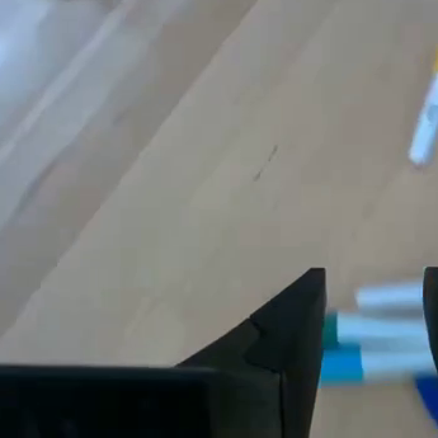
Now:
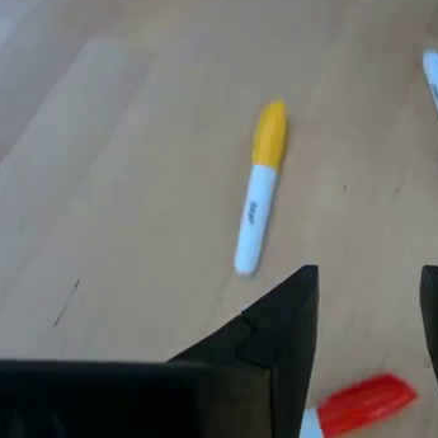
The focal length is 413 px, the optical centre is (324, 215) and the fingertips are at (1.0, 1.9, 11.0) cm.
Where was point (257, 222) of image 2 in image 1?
[434, 121]
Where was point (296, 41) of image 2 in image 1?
out of view
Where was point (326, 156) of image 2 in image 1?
out of view
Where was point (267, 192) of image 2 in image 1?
out of view
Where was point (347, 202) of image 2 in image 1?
out of view
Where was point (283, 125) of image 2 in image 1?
out of view
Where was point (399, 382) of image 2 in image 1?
out of view
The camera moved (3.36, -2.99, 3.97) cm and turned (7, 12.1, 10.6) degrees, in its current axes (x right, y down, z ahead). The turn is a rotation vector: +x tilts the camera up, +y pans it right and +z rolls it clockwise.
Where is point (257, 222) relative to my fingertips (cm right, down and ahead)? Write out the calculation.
Same point in image 1: (434, 121)
Lens distortion: small
With the camera's turn undone = (434, 121) rotated by (-7, -12.1, -10.6) degrees = (330, 165)
Shift in x = 330 - 257 = 73 px
Pixels from centre = 330 - 324 = 6 px
Depth = (focal length * move right - pixels from centre * move ahead) / shift = (413 * 3.36 - 6 * 3.97) / 73 = (1387.68 - 23.82) / 73 = 1363.86 / 73 = 18.7 cm
Right of the camera = (x - centre x) * depth / focal length = (257 - 324) * 18.7 / 413 = -3.0 cm
Down from the camera = (y - centre y) * depth / focal length = (222 - 215) * 18.7 / 413 = 0.3 cm
Offset = (right, down, depth) - fingertips = (-3.0, 0.3, 18.7) - (1.0, 1.9, 11.0) = (-4.0, -1.6, 7.7) cm
Between the fingers? no
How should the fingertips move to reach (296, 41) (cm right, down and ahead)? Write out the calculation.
Same point in image 1: out of view, so can't triangulate
Estimated depth ≈ 23.5 cm
Right of the camera = (x - centre x) * depth / focal length = (296 - 324) * 23.5 / 413 = -1.6 cm
Down from the camera = (y - centre y) * depth / focal length = (41 - 215) * 23.5 / 413 = -9.9 cm
Offset = (right, down, depth) - fingertips = (-1.6, -9.9, 23.5) - (1.0, 1.9, 11.0) = (-2.6, -11.8, 12.5) cm
Between the fingers? no
